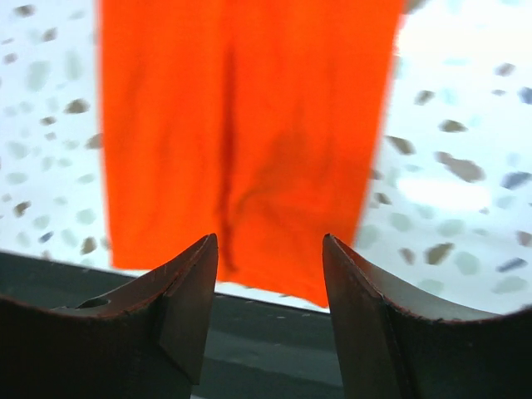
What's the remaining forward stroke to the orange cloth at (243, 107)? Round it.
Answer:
11 centimeters.
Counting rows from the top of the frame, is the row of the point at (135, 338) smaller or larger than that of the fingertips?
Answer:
The row number is larger for the point at (135, 338).
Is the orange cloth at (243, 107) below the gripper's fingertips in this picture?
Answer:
No.
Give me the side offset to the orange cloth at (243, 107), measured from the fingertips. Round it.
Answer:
Roughly 2 centimeters to the left.
